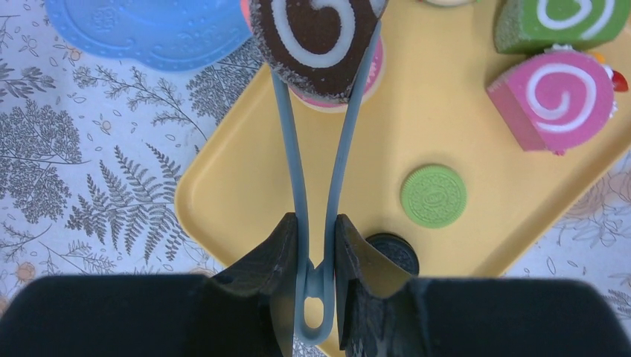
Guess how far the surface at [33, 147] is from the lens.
Approx. 27.8 centimeters
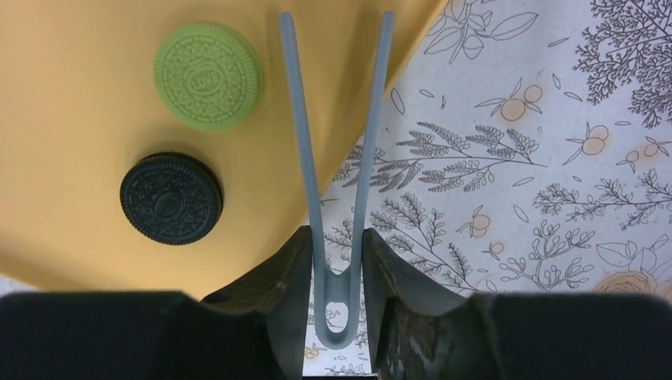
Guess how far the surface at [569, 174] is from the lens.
Approx. 17.5 centimeters
